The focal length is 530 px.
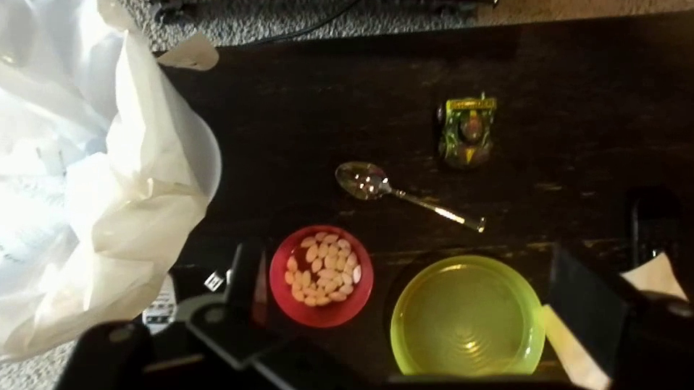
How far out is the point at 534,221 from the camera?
2.183 feet

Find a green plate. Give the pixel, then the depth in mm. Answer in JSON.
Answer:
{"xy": [469, 320], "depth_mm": 668}

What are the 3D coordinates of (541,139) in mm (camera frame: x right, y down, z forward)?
(233, -67, 659)

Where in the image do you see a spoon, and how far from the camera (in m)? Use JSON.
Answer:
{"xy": [408, 199], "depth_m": 0.659}

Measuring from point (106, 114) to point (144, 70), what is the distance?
0.100m

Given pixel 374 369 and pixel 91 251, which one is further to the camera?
pixel 374 369

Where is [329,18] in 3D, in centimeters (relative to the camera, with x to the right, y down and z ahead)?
(-3.4, -34.3, 103.4)

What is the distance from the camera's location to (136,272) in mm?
360

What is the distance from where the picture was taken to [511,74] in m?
0.653

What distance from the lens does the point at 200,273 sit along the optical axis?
2.164 ft

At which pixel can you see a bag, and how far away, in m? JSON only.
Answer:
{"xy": [24, 174], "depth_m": 0.459}

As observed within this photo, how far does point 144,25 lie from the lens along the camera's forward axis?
1.065 metres

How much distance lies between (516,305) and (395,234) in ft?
0.559

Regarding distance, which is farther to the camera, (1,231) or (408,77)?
(408,77)

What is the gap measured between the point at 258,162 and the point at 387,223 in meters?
0.177

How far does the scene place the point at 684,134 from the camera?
2.173 ft

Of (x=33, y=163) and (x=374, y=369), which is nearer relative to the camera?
(x=33, y=163)

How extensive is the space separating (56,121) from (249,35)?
26.64 inches

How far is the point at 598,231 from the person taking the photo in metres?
0.667

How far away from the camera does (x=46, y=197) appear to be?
0.481 m
